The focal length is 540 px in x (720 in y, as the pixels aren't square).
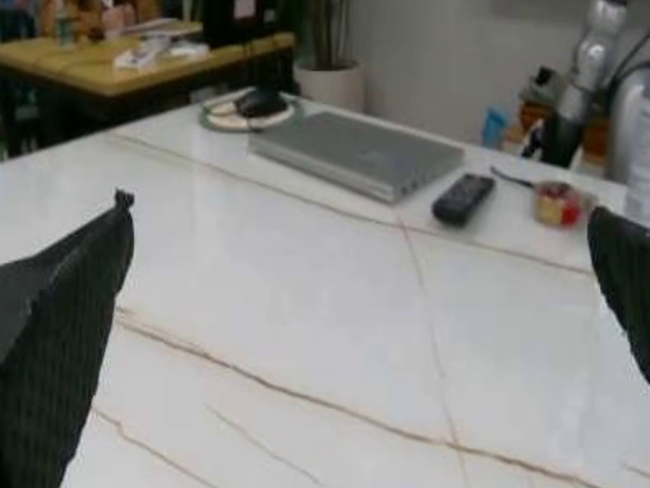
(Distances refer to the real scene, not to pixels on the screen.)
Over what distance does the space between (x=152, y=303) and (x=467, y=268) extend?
33.0 cm

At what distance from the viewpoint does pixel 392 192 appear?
706mm

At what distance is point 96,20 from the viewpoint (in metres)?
2.06

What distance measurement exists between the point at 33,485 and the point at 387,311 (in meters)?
0.45

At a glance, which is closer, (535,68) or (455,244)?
(455,244)

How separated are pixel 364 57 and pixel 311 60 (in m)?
0.31

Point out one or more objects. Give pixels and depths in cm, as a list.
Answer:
- tabletop (326,358): 46.8 cm

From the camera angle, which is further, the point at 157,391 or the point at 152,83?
the point at 152,83

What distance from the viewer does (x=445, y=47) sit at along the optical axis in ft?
8.71

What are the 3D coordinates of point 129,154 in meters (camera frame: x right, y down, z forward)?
(-0.333, -0.115, 0.900)

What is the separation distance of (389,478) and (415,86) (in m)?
2.61

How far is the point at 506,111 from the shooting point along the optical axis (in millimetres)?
2509

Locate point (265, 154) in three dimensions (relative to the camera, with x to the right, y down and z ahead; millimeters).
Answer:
(-96, -110, 866)

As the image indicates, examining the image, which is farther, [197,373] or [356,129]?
[356,129]

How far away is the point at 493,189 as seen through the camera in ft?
2.42

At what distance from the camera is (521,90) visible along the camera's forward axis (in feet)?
8.01

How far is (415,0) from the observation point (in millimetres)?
2717

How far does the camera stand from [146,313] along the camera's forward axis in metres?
0.53
